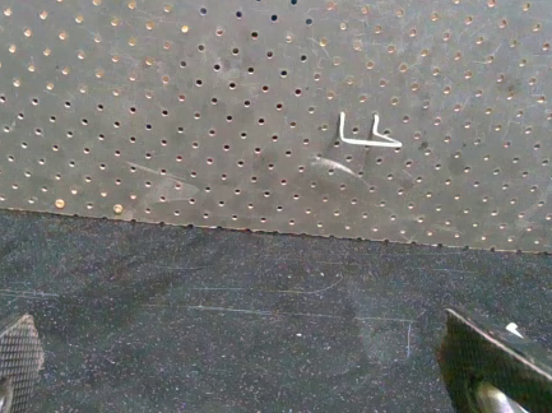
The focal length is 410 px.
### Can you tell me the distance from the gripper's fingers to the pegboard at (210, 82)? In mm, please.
255 mm from the fingertips.

